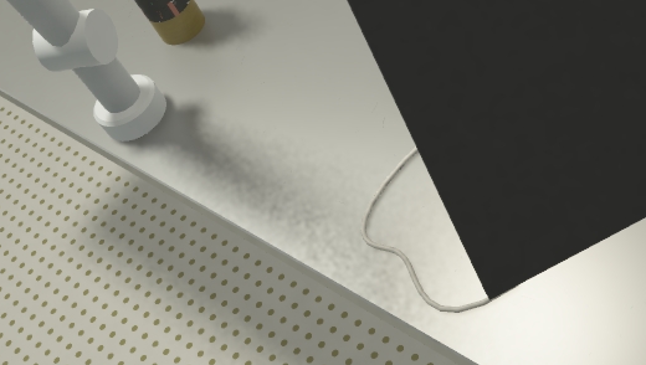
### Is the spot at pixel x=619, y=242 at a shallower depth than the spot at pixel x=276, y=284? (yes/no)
Yes.

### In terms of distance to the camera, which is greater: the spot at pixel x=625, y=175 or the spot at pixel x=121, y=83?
The spot at pixel x=121, y=83.

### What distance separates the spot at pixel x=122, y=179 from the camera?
Around 2390 millimeters.

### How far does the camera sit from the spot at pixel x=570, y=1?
Around 488 millimeters.

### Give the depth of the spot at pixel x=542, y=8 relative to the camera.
Around 485 millimeters.

